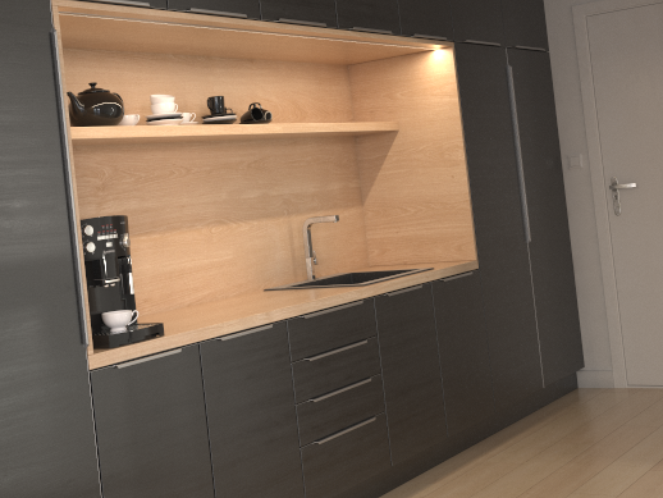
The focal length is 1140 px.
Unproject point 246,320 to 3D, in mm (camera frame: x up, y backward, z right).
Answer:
(-246, -3926, -294)

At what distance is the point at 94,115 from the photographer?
12.8 ft

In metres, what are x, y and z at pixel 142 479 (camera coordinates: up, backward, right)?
(-0.69, -3.45, -0.57)

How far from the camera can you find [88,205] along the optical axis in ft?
13.6

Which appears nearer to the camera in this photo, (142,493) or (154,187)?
(142,493)

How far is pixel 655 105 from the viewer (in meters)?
6.15

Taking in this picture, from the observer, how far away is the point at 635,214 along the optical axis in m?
6.28

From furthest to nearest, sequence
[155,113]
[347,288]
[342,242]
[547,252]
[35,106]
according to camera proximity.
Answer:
[547,252], [342,242], [347,288], [155,113], [35,106]

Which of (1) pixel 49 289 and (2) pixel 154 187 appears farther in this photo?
(2) pixel 154 187

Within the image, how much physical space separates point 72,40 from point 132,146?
0.56m

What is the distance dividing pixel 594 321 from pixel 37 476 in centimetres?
407

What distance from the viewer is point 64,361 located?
3.20m

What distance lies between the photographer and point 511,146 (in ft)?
19.3

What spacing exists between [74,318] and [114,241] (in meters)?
0.38

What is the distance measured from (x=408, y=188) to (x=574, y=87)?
1.38 meters

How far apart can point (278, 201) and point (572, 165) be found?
6.75ft

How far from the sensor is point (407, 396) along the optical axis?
4.83 m

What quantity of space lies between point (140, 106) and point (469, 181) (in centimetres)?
178

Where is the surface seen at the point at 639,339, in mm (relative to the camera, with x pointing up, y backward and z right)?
(-490, -6346, 1676)

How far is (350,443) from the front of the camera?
4.43m

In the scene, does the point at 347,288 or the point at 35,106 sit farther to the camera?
the point at 347,288

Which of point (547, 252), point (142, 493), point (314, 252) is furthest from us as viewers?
point (547, 252)

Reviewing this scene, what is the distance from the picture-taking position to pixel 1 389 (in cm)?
301
